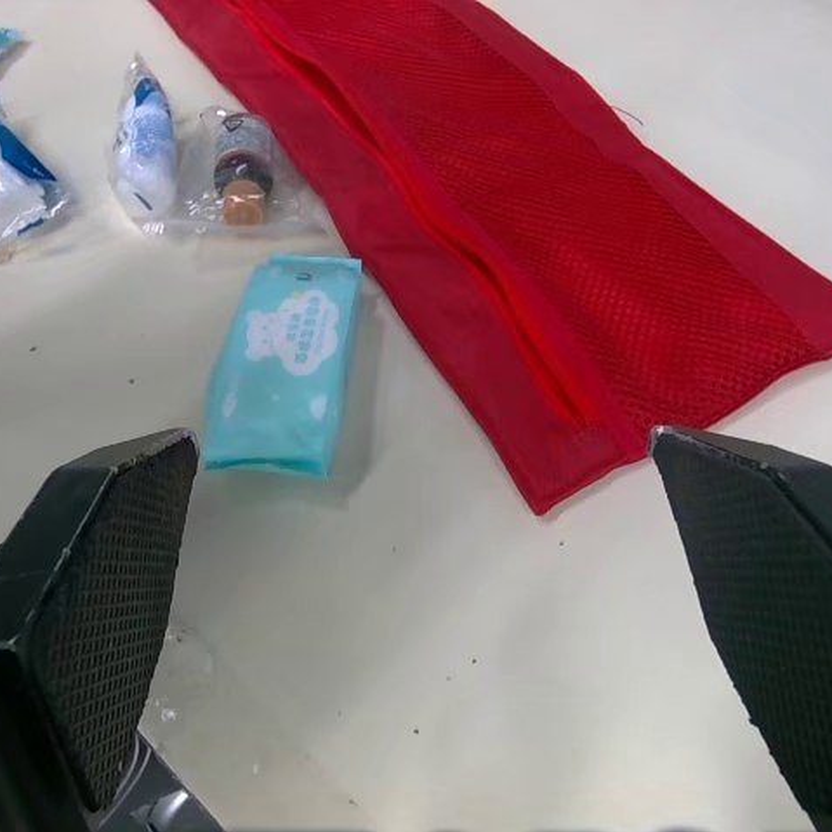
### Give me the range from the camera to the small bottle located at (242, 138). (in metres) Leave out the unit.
0.322

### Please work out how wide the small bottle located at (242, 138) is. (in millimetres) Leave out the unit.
27

